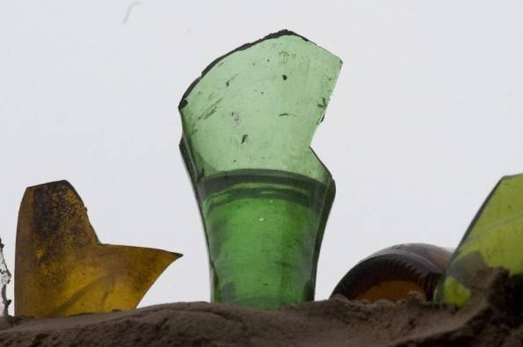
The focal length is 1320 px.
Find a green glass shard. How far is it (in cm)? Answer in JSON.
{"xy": [261, 168], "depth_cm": 53.7}
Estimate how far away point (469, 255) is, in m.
0.439
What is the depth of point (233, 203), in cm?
53.8
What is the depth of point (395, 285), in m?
0.621
